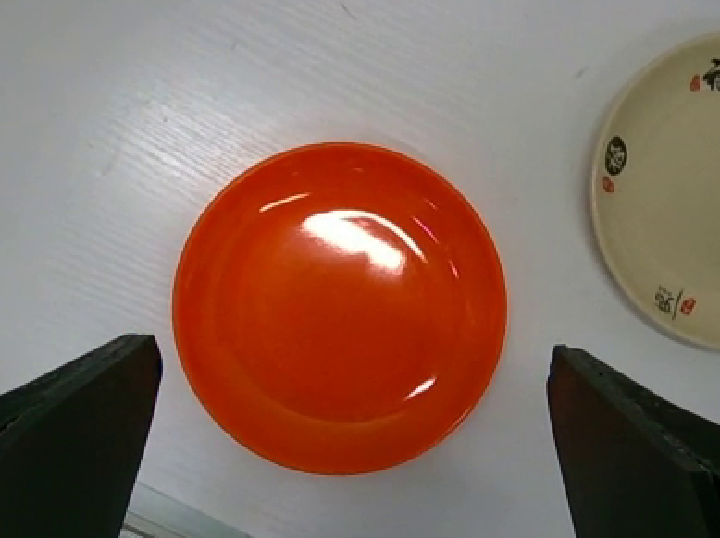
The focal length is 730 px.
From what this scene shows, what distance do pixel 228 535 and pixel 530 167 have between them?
22.6 cm

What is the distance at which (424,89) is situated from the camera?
1.134ft

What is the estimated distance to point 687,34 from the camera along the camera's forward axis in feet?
1.15

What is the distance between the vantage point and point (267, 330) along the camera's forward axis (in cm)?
33.7

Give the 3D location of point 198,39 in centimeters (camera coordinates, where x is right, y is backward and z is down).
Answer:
(-7.5, -34.2, -10.7)

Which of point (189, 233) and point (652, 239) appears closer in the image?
point (189, 233)

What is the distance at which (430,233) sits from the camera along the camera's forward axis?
33.9 cm

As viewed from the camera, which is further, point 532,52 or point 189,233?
point 532,52

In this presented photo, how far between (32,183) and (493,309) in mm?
222

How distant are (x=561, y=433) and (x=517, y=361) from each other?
0.21 m

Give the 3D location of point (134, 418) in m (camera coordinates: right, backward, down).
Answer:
(-0.043, -0.139, 0.028)

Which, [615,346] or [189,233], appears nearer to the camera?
[189,233]

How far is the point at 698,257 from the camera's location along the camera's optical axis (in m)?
0.35

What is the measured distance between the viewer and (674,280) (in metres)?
0.35

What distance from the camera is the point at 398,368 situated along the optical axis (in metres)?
0.34

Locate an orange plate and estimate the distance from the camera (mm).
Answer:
(339, 305), 339 mm

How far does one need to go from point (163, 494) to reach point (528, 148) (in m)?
0.24

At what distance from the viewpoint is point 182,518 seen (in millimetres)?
344
